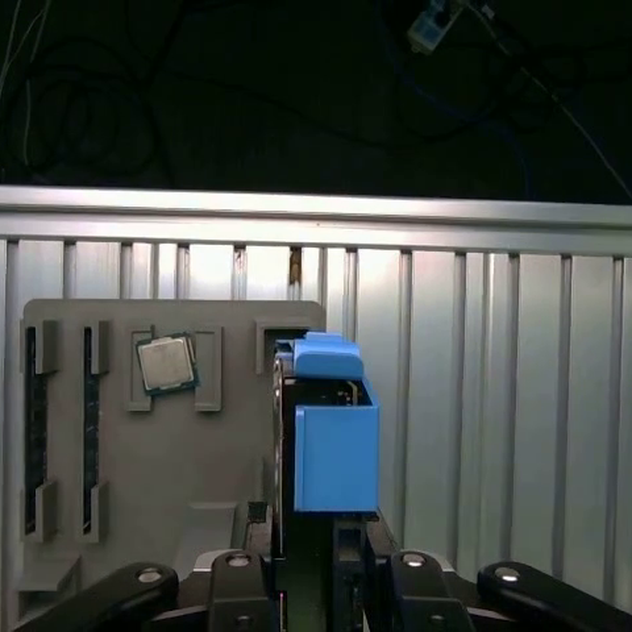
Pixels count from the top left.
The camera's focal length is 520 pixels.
Ignore everything else; how wide is the processor chip? Measure in centimetres. A rough figure will do.
~4 cm

For this image, determine the depth of the processor chip. Measure in centimetres. A rough figure will do.
~35 cm

